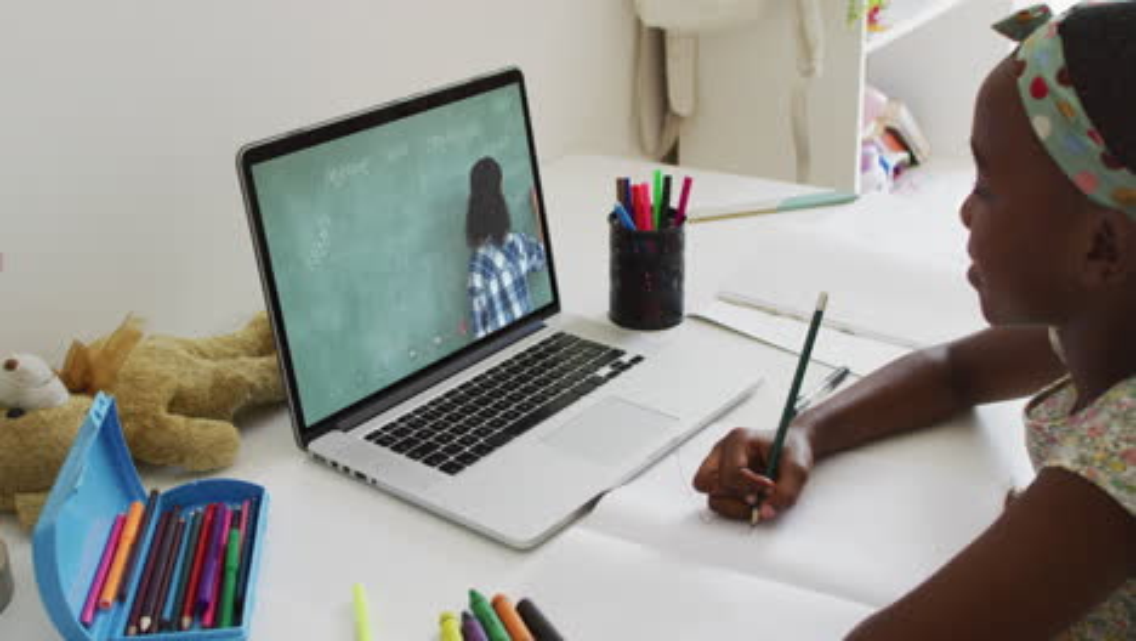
the colored pencil at (792, 399) camera range (feet): 4.2
estimated depth of the laptop keyboard at (503, 401) (feet): 4.5
viewer distance to the silver laptop at (452, 316) (feet): 4.7
less depth (the red pencil at (197, 566) vs the pencil holder cup at (646, 275)): red pencil
distance camera to point (530, 537) (feet): 4.0
distance between the pencil holder cup at (646, 275) and the laptop keyboard at (503, 401) (feet): 0.6
point (277, 265) z distance from camera (feet): 4.2
point (1103, 91) depth estimate (feet): 3.4
